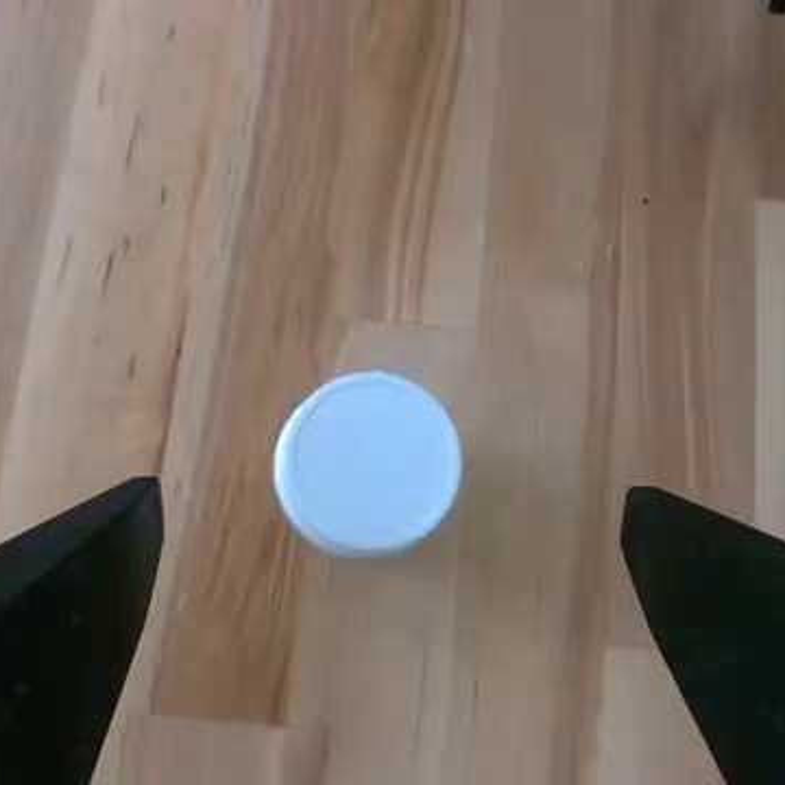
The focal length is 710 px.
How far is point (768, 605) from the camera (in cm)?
7.7
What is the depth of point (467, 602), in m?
0.201
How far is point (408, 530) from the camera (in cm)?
13.6
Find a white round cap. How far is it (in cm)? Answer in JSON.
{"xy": [369, 463], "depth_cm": 13.8}
